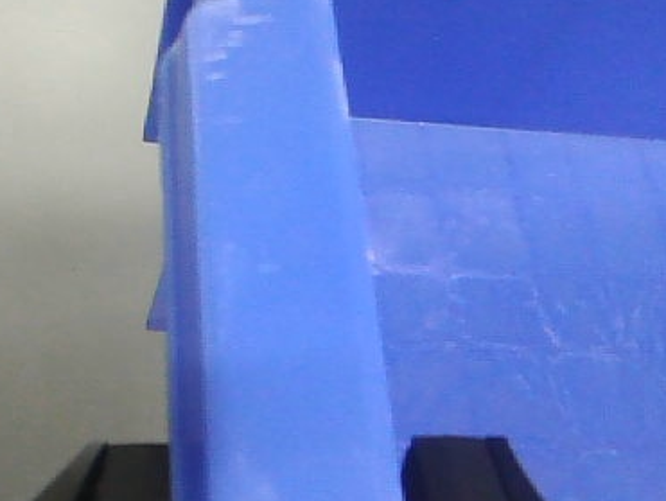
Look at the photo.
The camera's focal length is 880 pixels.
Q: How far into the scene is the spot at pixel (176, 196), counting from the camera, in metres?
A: 0.104 metres
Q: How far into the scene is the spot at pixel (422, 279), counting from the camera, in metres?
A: 0.309 metres
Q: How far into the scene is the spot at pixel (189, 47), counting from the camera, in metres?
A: 0.105 metres
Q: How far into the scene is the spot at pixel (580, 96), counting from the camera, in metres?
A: 0.294 metres
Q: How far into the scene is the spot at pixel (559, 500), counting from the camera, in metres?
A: 0.296 metres
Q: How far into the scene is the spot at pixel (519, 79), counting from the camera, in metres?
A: 0.290 metres
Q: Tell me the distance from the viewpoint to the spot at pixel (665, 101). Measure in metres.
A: 0.300 metres
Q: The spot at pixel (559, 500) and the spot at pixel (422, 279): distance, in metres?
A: 0.084 metres
